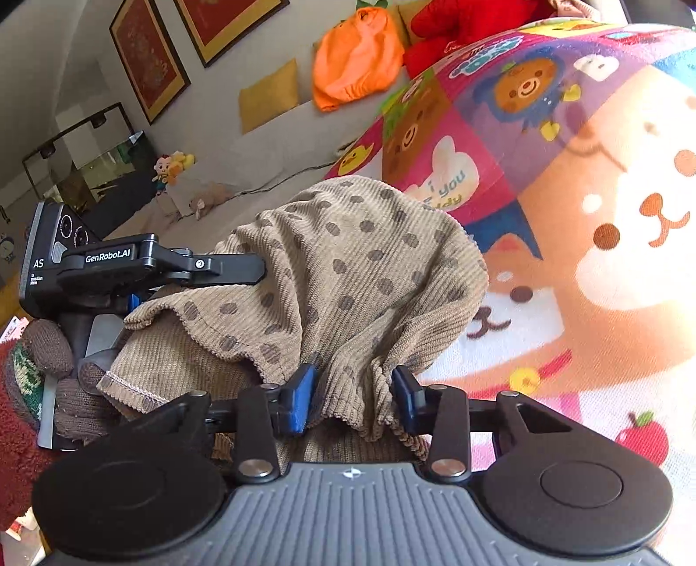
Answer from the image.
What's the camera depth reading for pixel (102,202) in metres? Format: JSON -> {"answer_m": 1.78}
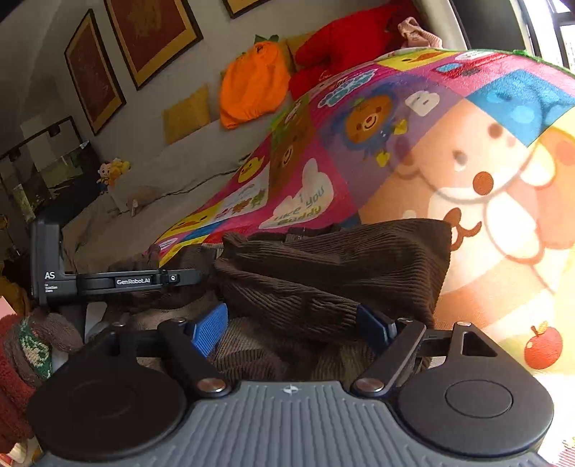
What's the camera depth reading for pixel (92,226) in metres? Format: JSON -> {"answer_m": 1.71}
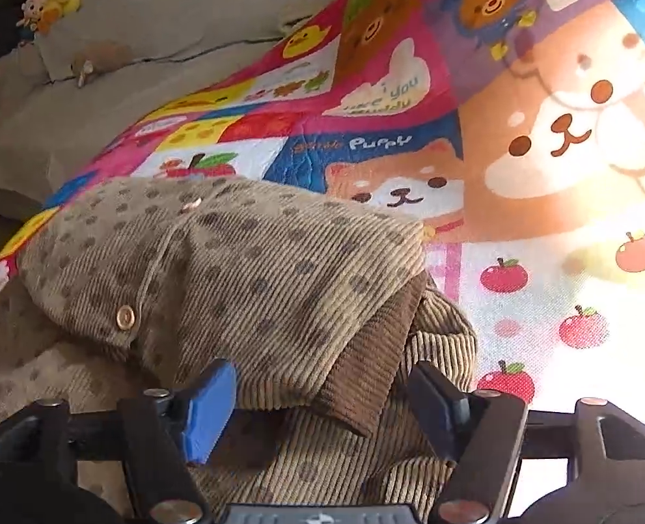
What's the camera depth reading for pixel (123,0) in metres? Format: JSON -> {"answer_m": 1.53}
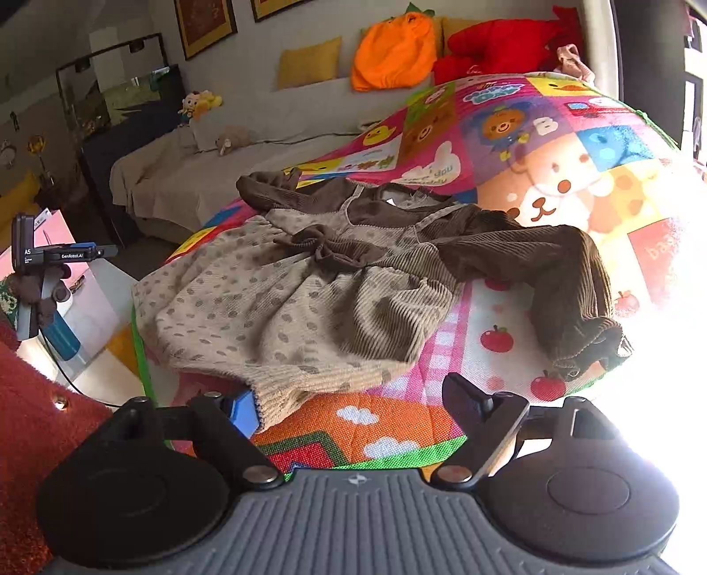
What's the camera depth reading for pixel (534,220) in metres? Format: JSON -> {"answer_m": 0.37}
